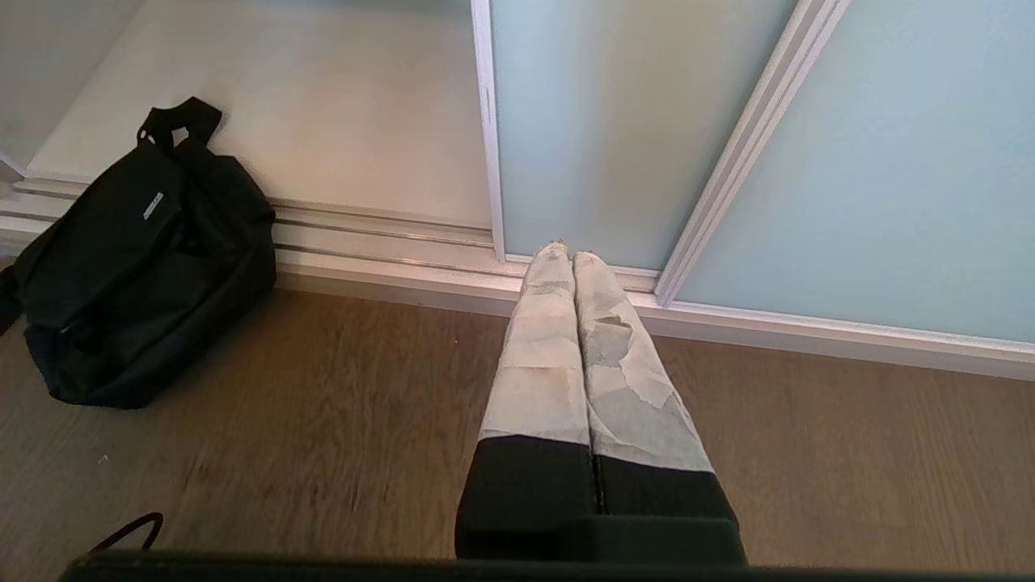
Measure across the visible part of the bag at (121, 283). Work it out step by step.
Physical span ≈ 35.9 cm
Endpoints: (36, 364), (244, 169)
Apparent span = √((244 − 36)² + (364 − 169)²) = 285 px
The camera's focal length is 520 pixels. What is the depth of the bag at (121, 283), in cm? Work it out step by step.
Depth = focal length × physical span / apparent span = 520 × 35.9 / 285 = 65.5 cm
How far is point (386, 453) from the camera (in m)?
0.684
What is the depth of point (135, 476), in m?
0.664
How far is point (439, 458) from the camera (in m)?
0.682
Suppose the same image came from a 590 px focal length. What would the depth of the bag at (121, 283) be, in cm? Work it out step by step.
Depth = focal length × physical span / apparent span = 590 × 35.9 / 285 = 74.3 cm
